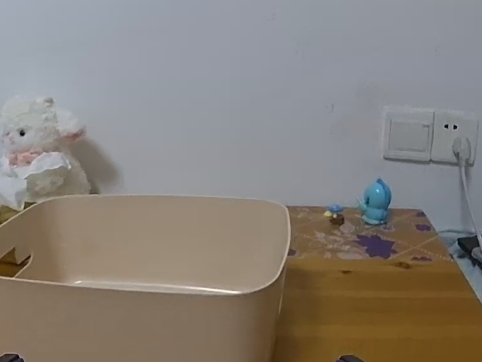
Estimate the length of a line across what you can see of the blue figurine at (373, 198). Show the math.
Real size ≈ 7.4 cm
Opposite edges: (369, 224), (378, 177)
Size in pixels = √((378 − 369)² + (224 − 177)²) = 48 px
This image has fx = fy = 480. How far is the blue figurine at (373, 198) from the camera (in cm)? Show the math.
Depth = focal length × real size ÷ size in pixels = 480 × 7.4 ÷ 48 = 74.0 cm
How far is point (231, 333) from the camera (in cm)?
34.8
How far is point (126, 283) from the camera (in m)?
0.575
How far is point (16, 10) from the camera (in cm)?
71.9
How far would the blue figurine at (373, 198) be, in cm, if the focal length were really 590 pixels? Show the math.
Depth = focal length × real size ÷ size in pixels = 590 × 7.4 ÷ 48 = 91.0 cm
